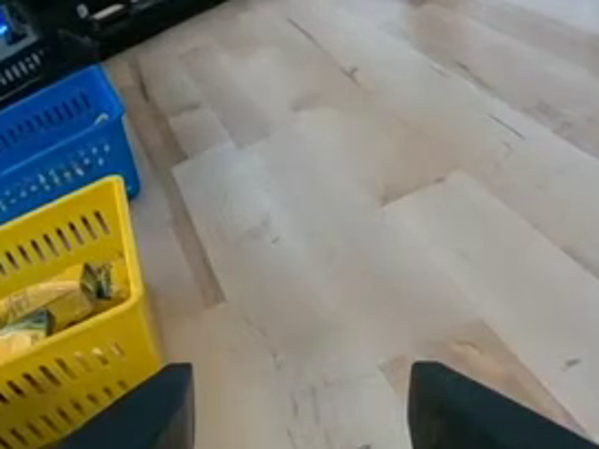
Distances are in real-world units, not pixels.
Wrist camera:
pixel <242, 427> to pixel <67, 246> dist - 143 millimeters
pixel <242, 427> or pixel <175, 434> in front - Pixel <175, 434>
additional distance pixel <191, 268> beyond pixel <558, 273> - 82 millimeters
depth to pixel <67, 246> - 353 millimeters
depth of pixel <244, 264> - 355 millimeters
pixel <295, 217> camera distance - 373 millimeters
